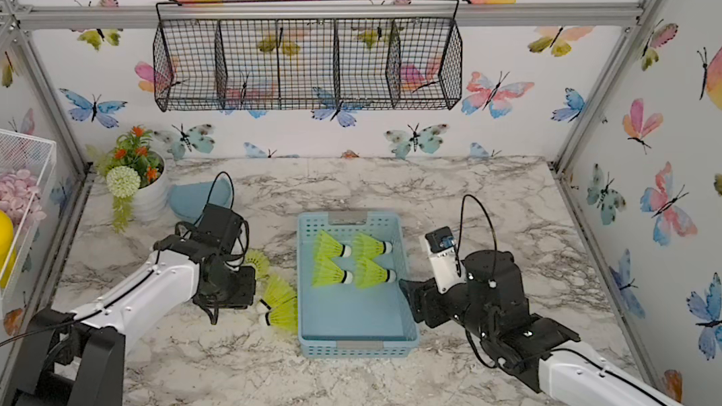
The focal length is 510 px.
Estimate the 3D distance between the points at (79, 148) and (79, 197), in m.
0.118
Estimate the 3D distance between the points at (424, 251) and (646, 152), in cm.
56.0
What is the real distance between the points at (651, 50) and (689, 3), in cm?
9.2
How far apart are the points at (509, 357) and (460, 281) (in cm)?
16.8
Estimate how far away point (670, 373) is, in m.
0.924
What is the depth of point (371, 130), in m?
1.208
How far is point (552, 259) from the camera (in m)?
1.069
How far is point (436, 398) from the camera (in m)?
0.884
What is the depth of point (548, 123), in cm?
117.6
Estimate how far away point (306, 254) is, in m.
1.069
